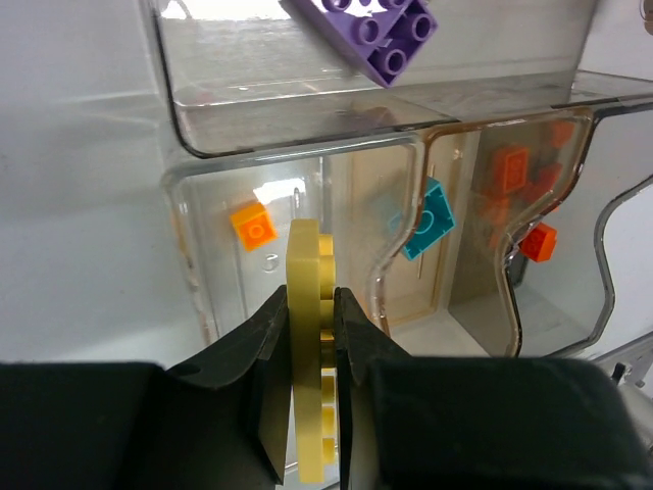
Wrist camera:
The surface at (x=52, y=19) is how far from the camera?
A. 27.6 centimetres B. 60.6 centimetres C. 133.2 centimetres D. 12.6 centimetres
D
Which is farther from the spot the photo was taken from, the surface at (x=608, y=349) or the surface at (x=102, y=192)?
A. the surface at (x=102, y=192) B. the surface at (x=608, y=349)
B
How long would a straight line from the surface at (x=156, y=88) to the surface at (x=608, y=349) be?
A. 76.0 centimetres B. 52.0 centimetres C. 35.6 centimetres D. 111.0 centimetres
B
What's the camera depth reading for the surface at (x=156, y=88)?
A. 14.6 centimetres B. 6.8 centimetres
A
